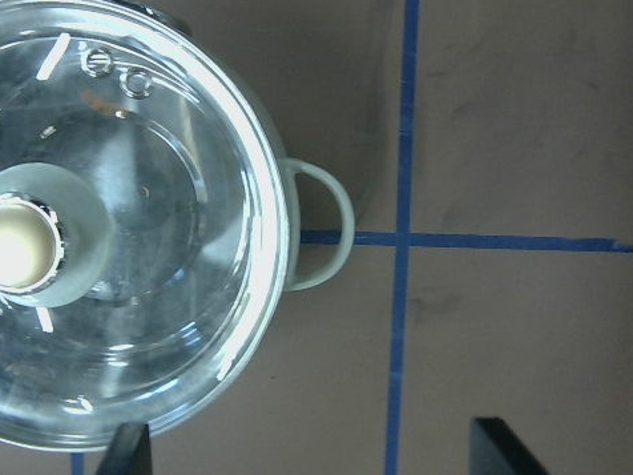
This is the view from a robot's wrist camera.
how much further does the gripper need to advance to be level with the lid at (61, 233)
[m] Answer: 0.112m.
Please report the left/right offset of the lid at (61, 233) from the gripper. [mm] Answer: Left: 99mm.
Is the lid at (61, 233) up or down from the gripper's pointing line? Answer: Up.
